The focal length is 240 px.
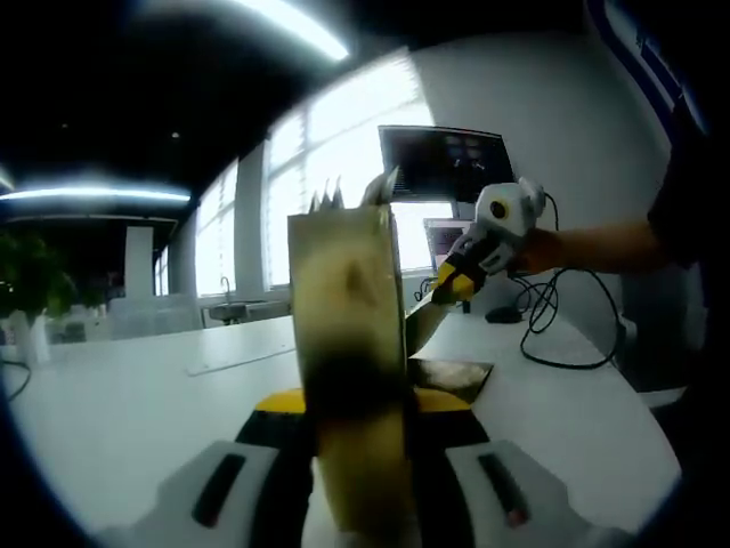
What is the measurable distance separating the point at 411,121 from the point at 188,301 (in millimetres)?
1691

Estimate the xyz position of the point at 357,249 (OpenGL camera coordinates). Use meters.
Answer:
(-0.002, 0.010, -0.077)

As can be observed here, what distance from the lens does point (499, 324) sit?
541 mm

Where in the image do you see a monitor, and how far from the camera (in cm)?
[445,160], 89.1 cm

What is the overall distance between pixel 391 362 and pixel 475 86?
5.752 ft

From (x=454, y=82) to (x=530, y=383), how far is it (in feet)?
5.77

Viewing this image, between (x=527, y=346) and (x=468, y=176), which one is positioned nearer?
(x=527, y=346)

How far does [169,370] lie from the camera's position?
0.32 m

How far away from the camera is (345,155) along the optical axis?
168.2 cm

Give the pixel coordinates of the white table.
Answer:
(148, 400)

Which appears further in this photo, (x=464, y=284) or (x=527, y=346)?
(x=527, y=346)

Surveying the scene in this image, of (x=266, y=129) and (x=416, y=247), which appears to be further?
(x=266, y=129)

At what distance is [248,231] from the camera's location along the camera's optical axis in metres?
2.45

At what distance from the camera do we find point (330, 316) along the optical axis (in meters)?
0.08

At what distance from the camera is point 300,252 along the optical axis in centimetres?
7.8

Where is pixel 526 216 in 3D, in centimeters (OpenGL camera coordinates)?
(19.2, 7.6, -23.3)

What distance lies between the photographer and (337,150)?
1727 mm

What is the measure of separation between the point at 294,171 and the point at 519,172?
1.84 meters

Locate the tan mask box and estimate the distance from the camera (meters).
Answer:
[348, 331], 0.077 meters

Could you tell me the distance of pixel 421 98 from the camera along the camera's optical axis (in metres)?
1.29
